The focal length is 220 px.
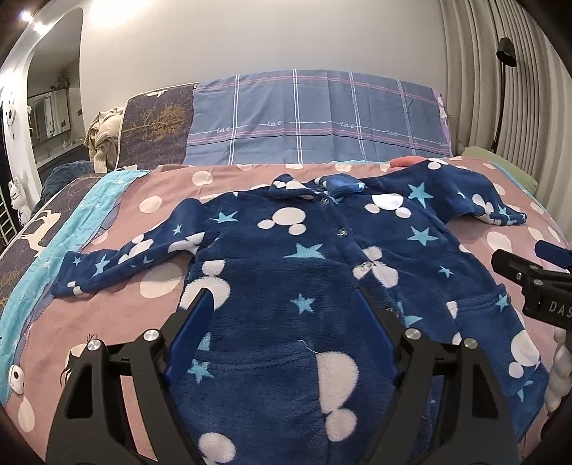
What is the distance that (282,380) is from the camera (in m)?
0.149

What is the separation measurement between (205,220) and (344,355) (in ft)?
0.974

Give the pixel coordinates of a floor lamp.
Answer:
(504, 89)

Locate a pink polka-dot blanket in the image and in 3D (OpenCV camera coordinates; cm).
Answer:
(154, 200), at (-37.7, -9.3, 56.0)

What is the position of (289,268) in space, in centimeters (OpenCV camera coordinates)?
(0.7, 4.3, 26.4)

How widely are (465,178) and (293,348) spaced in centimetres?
46.4

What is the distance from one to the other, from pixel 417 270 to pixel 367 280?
0.276 feet

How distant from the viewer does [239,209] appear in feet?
1.325

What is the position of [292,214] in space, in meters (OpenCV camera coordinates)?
(0.016, -0.032, 0.386)

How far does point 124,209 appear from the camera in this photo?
20.05 inches

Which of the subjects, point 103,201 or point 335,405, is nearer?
point 335,405

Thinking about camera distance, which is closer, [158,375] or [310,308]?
[158,375]

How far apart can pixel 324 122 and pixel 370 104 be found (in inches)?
11.77

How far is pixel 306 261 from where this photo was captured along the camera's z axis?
0.275 meters

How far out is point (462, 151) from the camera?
100.3 centimetres

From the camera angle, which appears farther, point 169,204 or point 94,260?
point 169,204

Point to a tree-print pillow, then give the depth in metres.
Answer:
(154, 129), 0.961 metres

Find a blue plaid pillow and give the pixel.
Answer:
[315, 118]

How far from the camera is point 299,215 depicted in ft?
1.252

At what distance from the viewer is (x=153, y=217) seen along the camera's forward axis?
0.487 meters

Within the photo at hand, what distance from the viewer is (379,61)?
0.939 metres
